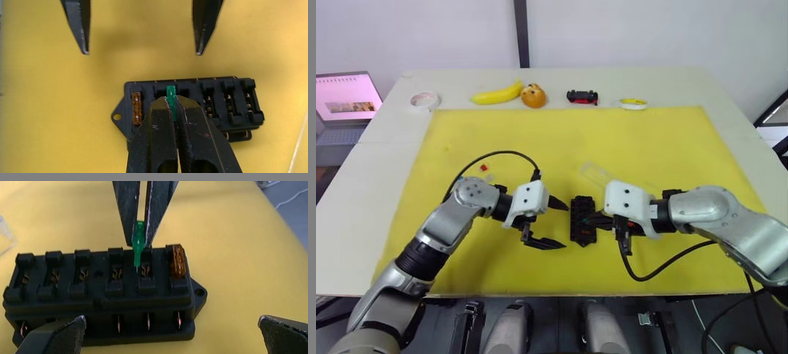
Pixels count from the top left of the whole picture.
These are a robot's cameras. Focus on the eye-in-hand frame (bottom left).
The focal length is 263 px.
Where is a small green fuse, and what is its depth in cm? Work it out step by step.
Position in the image: (139, 244)
Edge pixels: (138, 220), (138, 267)
Apparent size = 267 - 220 = 47 px
Actual size ≈ 2.2 cm
Distance = focal length · actual size / apparent size = 263 · 2.2 / 47 = 12.3 cm
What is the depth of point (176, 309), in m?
0.118
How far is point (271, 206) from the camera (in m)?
0.203
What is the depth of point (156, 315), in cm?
12.4
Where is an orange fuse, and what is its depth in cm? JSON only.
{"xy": [176, 262], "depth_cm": 12.1}
